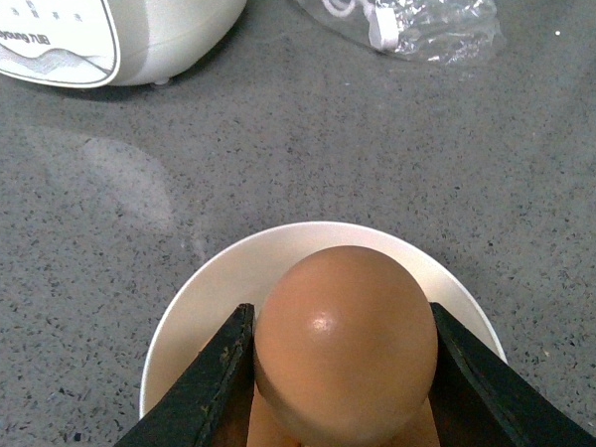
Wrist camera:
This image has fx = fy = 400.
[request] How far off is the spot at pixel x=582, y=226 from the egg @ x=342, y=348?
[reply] About 20.5 centimeters.
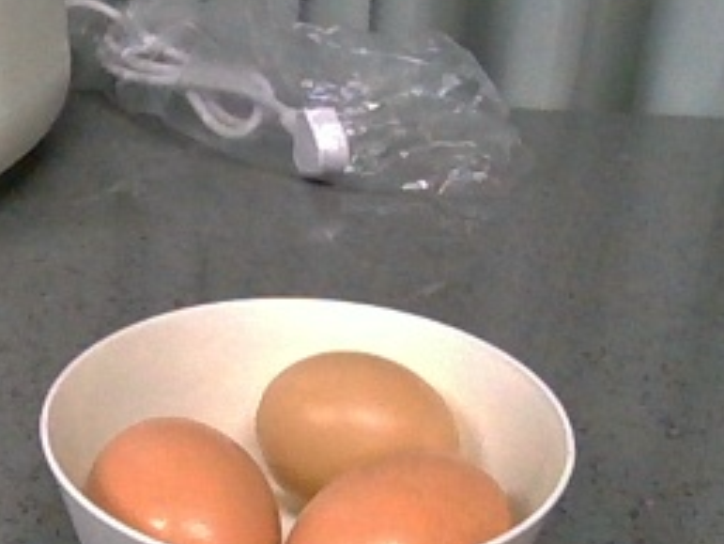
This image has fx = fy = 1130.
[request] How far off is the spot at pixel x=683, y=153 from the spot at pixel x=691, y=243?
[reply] About 13.4 centimeters.
